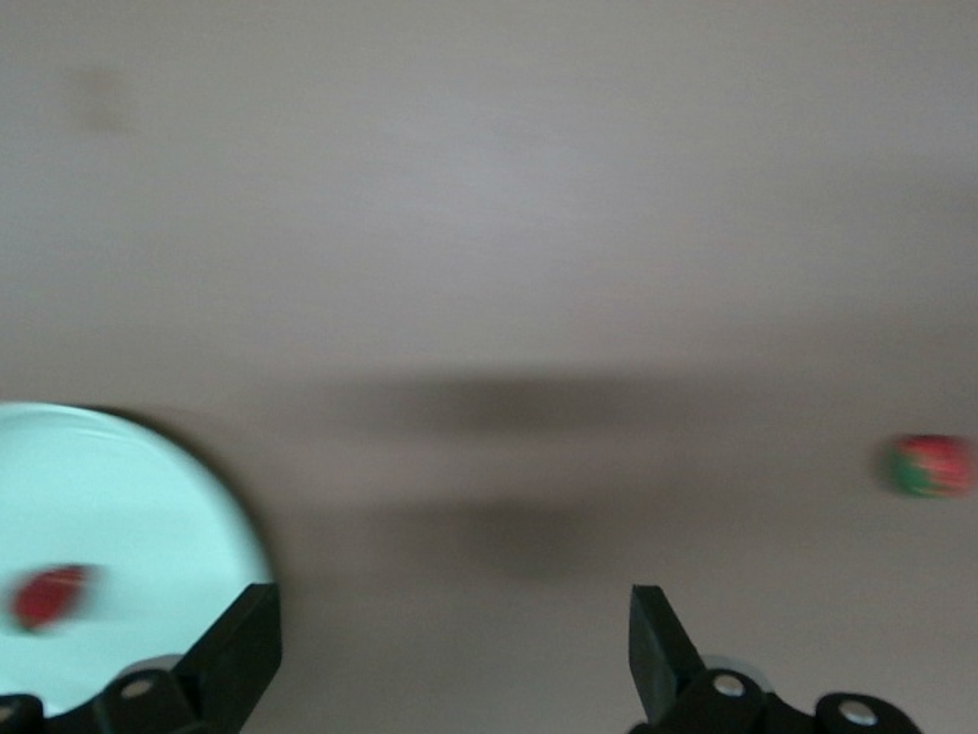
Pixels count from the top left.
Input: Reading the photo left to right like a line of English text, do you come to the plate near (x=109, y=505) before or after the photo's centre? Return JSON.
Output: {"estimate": "before"}
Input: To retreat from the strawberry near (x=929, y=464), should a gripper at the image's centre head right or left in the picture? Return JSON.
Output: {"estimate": "left"}
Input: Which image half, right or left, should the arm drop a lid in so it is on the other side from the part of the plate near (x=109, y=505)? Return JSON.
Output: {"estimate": "right"}
